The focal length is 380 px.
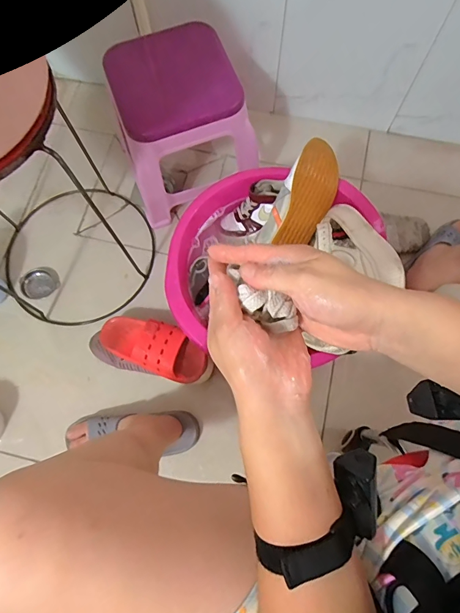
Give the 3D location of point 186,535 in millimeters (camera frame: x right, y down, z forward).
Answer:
(-37, 197, 322)

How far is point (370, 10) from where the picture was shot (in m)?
0.674

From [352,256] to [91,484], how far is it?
48.4 centimetres

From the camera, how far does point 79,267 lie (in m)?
0.891

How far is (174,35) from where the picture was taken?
709 millimetres

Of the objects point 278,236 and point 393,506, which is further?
point 278,236

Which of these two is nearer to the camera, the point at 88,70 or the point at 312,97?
the point at 312,97

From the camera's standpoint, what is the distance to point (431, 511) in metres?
0.328

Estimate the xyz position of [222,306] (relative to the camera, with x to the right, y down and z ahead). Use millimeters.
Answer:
(-6, 0, 294)

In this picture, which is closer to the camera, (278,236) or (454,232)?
(278,236)

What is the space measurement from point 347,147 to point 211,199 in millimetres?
417

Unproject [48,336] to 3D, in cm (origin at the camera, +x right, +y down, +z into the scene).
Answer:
(-40.7, 6.8, 83.8)

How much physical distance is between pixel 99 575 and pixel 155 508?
2.47 inches

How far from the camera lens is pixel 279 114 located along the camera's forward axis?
3.220 feet

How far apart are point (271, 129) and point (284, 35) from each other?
221mm

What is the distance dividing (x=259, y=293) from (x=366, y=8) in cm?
68.0

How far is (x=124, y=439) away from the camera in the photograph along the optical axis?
474 mm

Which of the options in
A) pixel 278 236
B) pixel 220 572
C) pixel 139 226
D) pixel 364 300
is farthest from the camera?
pixel 139 226

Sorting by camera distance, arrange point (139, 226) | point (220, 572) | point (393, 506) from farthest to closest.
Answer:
point (139, 226) → point (393, 506) → point (220, 572)

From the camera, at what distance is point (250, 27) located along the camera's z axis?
2.616 feet

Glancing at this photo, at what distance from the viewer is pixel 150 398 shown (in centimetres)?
78.9

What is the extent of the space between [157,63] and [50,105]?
304 millimetres

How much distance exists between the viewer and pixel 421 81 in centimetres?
88.6
